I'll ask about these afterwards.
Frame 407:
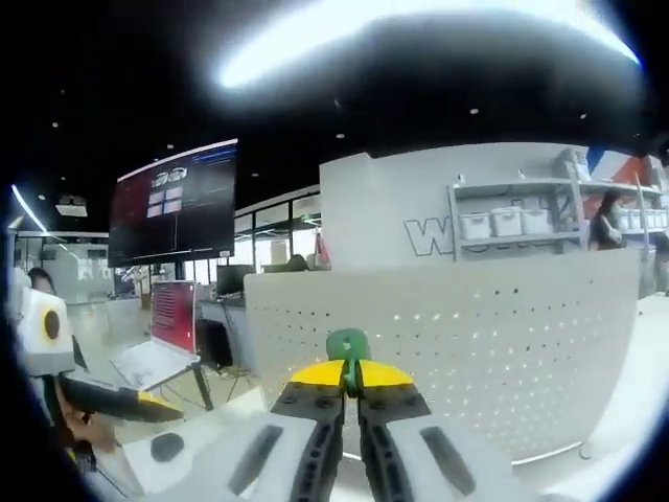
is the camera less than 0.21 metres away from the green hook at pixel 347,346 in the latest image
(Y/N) Y
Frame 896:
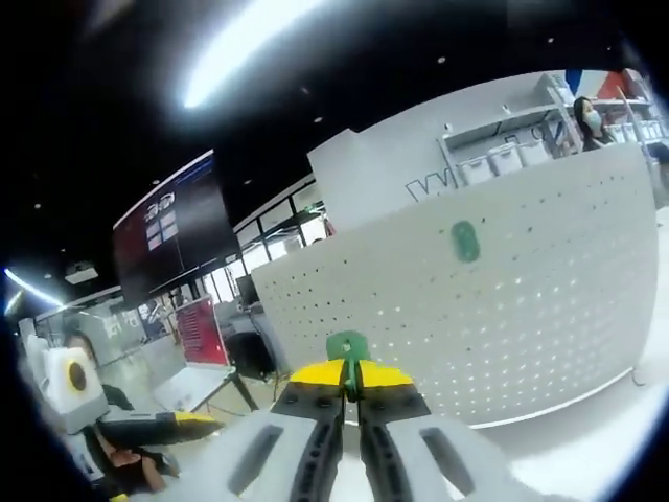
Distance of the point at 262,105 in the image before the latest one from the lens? 1.78 metres
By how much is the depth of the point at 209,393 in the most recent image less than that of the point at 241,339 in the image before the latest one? 1.83 metres
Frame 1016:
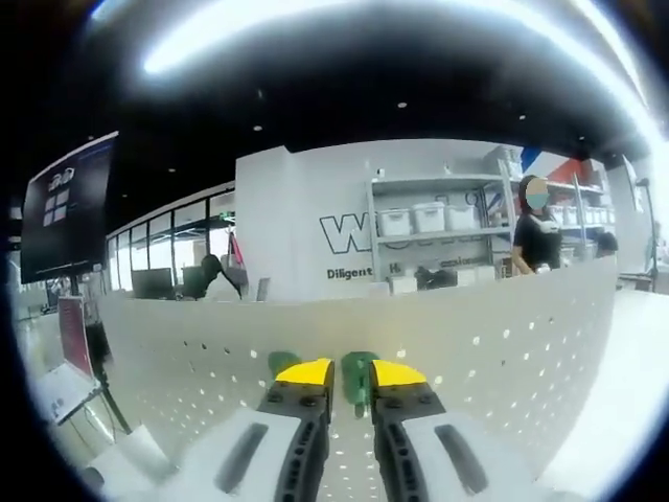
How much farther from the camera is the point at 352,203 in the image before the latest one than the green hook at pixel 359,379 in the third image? 2.78 metres
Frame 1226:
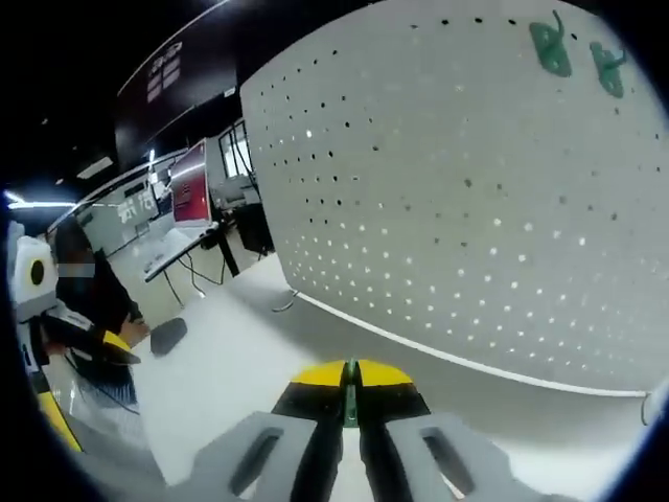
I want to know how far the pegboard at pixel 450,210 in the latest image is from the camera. 0.16 metres
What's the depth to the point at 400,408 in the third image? 0.07 metres
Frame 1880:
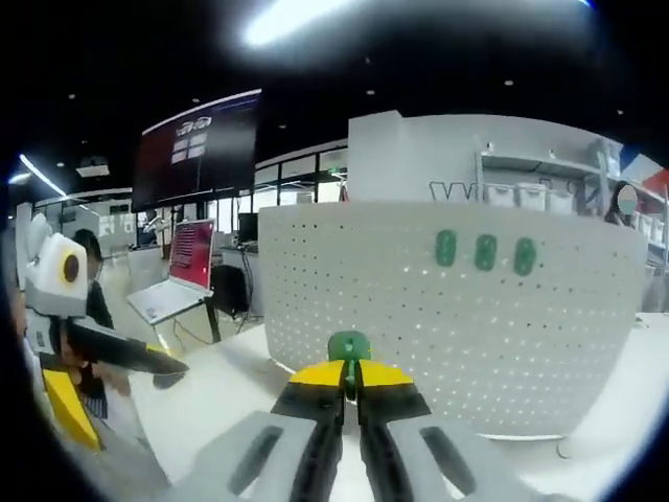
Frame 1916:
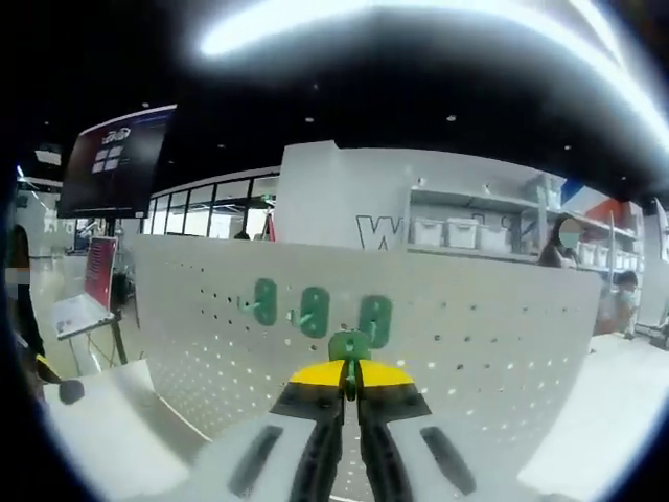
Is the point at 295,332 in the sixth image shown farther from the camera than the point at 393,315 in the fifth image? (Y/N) N
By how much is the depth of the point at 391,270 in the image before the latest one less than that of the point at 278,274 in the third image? 2.27 metres
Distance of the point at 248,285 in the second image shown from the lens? 2.75 metres
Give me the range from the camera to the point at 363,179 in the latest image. 2.73 metres
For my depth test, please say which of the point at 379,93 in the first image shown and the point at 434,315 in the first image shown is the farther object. the point at 379,93 in the first image shown
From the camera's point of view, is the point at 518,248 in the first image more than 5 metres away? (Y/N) N
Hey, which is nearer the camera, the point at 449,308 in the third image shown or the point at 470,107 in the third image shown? the point at 449,308 in the third image shown
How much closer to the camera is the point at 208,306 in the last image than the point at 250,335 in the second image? 2.08 metres
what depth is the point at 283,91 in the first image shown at 1.64 metres
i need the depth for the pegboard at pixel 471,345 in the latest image 0.15 metres
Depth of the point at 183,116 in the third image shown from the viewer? 1.50 metres
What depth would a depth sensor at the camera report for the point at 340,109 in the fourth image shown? 0.17 metres
